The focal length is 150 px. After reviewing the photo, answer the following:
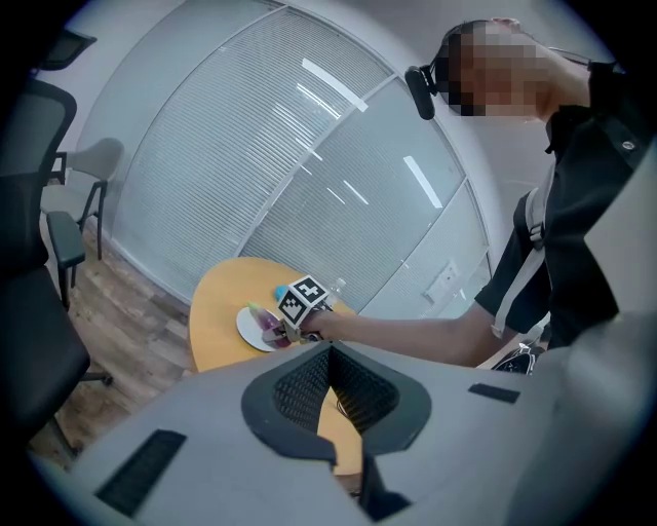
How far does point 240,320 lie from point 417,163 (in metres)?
1.454

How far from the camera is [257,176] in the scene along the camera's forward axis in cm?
82.5

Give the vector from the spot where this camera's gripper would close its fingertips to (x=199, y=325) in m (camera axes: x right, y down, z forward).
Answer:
(-0.299, 0.086, 0.167)

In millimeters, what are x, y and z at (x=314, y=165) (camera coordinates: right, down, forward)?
(-89, -604, 869)

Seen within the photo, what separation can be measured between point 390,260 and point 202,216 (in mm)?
1421

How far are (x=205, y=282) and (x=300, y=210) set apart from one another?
2.314 ft

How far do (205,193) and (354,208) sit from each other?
3.221 ft

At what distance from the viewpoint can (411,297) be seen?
4.789 ft

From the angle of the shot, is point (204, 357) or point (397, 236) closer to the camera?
point (204, 357)

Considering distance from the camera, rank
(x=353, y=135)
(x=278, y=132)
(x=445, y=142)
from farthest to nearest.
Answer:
(x=445, y=142)
(x=353, y=135)
(x=278, y=132)

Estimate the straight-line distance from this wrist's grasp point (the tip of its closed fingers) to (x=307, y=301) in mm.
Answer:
170

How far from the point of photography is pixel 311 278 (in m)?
0.330

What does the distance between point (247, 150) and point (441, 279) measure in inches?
82.11

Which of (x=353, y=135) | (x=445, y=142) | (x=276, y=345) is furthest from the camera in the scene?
(x=445, y=142)

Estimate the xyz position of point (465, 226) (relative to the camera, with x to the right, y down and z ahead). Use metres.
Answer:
(1.472, -0.397, 1.337)

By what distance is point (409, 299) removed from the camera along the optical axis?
4.799ft

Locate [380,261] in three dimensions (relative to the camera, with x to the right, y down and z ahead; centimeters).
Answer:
(41.5, -1.5, 122.0)

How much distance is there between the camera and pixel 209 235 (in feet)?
2.878

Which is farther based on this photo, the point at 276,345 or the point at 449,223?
the point at 449,223

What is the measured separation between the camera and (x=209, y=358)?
0.776 ft

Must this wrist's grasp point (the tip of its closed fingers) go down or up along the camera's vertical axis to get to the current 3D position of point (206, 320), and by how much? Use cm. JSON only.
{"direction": "down", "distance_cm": 8.2}

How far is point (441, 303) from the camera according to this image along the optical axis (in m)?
1.661

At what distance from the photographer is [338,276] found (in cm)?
118.0

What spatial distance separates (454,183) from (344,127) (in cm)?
112.6

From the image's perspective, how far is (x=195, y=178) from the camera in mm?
725

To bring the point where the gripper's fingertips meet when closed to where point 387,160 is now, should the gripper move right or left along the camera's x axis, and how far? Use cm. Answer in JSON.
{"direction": "right", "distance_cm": 40.7}

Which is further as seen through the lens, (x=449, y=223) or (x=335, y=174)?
(x=449, y=223)
